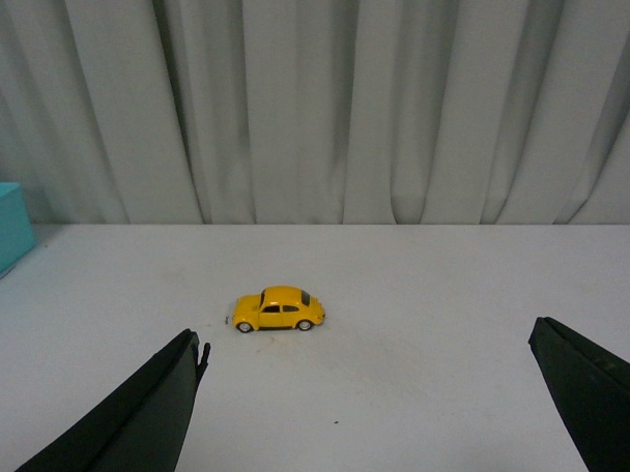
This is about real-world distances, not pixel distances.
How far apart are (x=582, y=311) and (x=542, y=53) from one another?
0.336 meters

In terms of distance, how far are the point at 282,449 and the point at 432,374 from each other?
16.9 cm

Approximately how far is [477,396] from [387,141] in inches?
13.90

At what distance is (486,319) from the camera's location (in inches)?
19.36

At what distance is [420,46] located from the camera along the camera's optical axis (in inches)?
20.96

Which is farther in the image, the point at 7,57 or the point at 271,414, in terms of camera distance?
the point at 7,57

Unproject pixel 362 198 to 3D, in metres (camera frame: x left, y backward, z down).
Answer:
(-0.073, -0.643, -0.059)

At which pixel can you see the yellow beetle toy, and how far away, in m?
[279,311], 0.449 m

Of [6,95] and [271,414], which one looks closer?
[271,414]

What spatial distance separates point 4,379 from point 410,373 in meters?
0.418

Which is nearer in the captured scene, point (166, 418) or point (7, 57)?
point (166, 418)

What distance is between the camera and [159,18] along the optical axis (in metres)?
0.531

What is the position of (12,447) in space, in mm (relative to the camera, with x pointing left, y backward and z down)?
(263, -355, 185)

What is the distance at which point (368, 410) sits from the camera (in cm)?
38.3

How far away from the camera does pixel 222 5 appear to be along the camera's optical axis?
51.1cm

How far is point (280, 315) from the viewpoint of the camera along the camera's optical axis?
0.449 m

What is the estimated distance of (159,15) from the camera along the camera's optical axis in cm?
52.8

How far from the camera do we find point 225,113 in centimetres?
58.3
